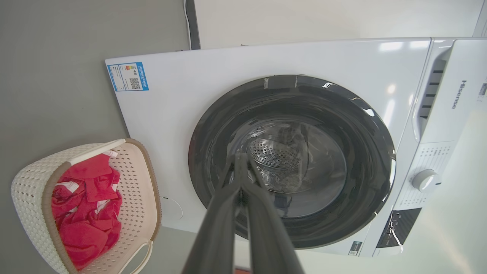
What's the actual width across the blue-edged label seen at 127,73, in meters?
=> Around 0.072m
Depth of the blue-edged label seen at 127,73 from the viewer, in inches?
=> Around 19.5in
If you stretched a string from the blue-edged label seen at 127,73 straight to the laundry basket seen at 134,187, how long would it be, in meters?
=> Around 0.312m
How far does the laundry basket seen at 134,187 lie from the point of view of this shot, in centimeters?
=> Around 52.0cm
